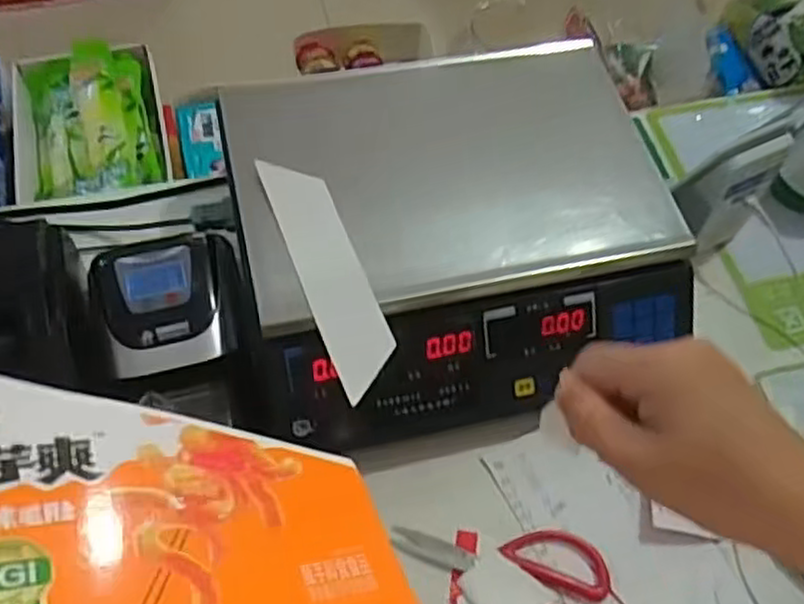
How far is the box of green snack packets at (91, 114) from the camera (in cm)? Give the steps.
Opposite edges: (12, 124), (164, 125)
Actual span ≈ 17.2 cm
Span in pixels = √((164 - 12)² + (125 - 124)²) = 152 px
Focal length ≈ 730 px
Distance = focal length × actual span / span in pixels = 730 × 17.2 / 152 = 82.6 cm
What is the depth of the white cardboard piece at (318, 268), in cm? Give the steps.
Opposite edges: (258, 160), (362, 399)
Actual span ≈ 19.3 cm
Span in pixels = √((362 - 258)² + (399 - 160)²) = 261 px
Distance = focal length × actual span / span in pixels = 730 × 19.3 / 261 = 54.0 cm
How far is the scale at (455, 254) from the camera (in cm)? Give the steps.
Opposite edges: (249, 290), (689, 227)
Actual span ≈ 36.8 cm
Span in pixels = √((689 - 249)² + (290 - 227)²) = 444 px
Distance = focal length × actual span / span in pixels = 730 × 36.8 / 444 = 60.5 cm
